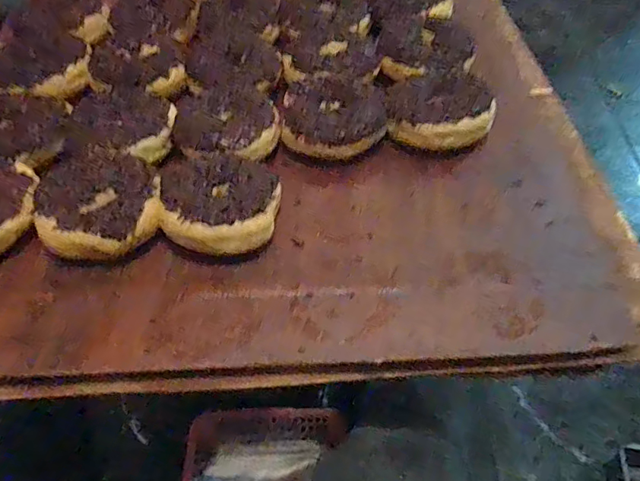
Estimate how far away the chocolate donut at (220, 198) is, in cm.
37.4
